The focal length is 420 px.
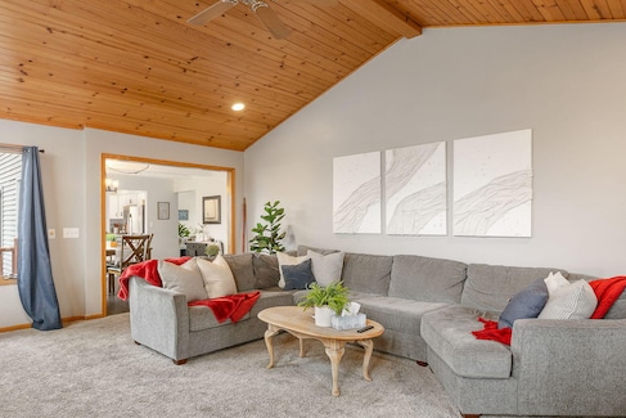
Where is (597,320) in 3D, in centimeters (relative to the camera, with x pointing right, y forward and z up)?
(176, 256, -69)

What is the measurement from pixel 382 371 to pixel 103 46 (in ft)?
12.7

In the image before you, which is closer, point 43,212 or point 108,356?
point 108,356

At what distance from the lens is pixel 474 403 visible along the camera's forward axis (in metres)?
2.59

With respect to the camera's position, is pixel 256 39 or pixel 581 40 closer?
pixel 581 40

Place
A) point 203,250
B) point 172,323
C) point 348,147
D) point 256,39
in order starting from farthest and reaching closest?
point 203,250, point 348,147, point 256,39, point 172,323

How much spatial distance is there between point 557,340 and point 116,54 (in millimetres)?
4425

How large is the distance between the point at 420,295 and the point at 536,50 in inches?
101

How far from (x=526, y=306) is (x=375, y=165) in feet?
8.81

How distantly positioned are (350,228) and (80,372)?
326 cm

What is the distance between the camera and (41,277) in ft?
16.3

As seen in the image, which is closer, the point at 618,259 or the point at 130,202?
the point at 618,259

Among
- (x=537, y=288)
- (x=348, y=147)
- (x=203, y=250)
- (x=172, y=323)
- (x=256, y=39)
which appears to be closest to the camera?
(x=537, y=288)

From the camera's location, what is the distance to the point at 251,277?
16.4 ft

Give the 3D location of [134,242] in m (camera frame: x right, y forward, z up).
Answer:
(-3.21, 7.64, -0.61)

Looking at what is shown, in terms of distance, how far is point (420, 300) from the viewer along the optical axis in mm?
4212

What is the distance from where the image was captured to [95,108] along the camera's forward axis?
16.6ft

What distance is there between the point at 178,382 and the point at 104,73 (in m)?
3.18

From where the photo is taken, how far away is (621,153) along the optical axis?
3.46 m

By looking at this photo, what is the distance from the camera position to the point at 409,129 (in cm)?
489

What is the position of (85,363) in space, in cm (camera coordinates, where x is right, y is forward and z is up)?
(-199, 371, -136)

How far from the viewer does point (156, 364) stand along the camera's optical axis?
366cm

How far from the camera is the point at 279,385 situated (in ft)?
10.4
